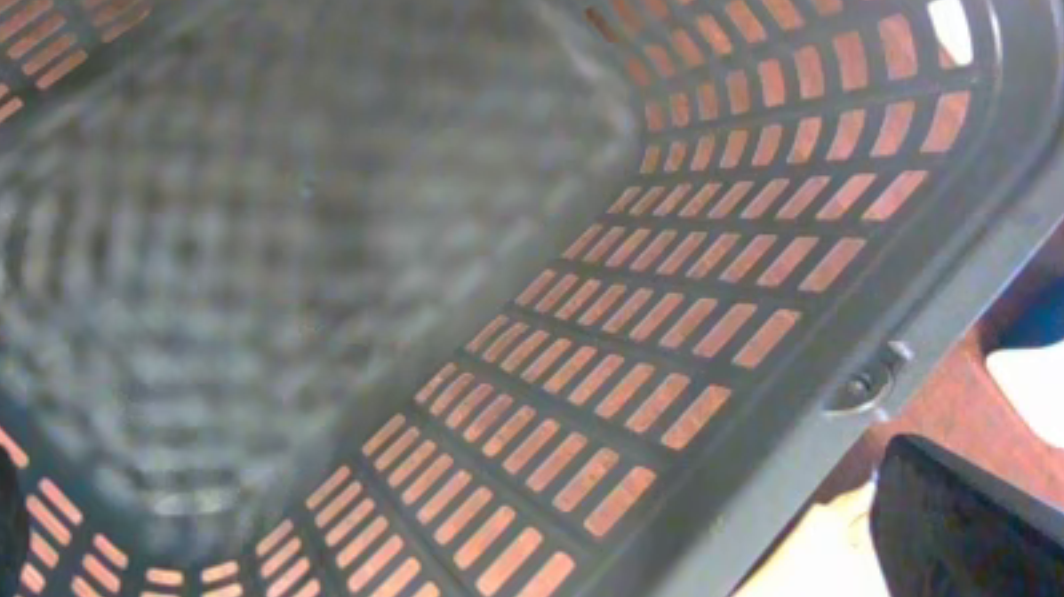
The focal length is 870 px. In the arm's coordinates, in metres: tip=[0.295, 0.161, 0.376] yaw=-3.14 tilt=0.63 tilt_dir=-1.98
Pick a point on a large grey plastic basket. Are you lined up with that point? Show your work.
Large grey plastic basket: at (366, 115)
Where the gripper would land if lowered straight down: (254, 325)
Offset right in the picture ≈ 0.055 m
Offset up in the picture ≈ 0.111 m
Picture right, in the arm's axes = (cos(yaw), sin(yaw)) = (cos(-3.14), sin(-3.14)) = (-1.000, -0.002)
Picture up, in the arm's axes = (-sin(yaw), cos(yaw)) = (0.002, -1.000)
Move = offset right * picture right + offset up * picture up = 0.055 * (-1.000, -0.002) + 0.111 * (0.002, -1.000) = (-0.055, -0.111) m
Goal = tip + move = (0.295, 0.161) + (-0.055, -0.111) = (0.240, 0.050) m
Length of the move = sqrt((-0.055)^2 + (-0.111)^2) = 0.124 m
Lined up (within 0.02 m)? 0.124 >= 0.02, so no
